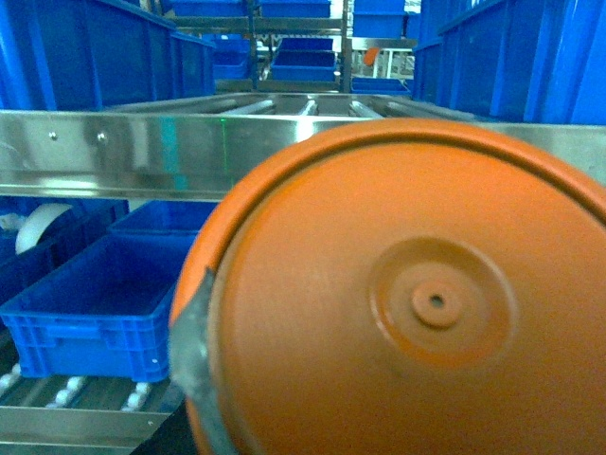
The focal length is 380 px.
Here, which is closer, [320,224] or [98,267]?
[320,224]

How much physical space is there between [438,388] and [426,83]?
1127 mm

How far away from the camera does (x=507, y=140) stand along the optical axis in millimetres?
103

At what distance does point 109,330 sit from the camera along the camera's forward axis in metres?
0.744

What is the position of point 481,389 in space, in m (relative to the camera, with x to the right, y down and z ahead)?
(0.036, 0.032, 0.079)

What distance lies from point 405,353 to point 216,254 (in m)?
0.051

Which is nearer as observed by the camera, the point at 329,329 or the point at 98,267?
the point at 329,329

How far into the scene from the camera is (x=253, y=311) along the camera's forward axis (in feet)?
0.292

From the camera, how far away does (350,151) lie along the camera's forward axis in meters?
0.109

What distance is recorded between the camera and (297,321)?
8.8 cm

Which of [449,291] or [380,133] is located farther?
[380,133]

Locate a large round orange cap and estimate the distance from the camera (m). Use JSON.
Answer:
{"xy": [407, 302], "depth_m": 0.085}

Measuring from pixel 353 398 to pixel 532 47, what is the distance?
49.3 cm

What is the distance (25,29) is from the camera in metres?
0.428

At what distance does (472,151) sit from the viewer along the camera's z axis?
10.5 cm

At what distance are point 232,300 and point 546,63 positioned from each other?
469 mm

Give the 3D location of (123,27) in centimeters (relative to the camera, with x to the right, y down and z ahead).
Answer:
(-30.9, -34.8, 62.8)

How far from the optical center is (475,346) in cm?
8.2
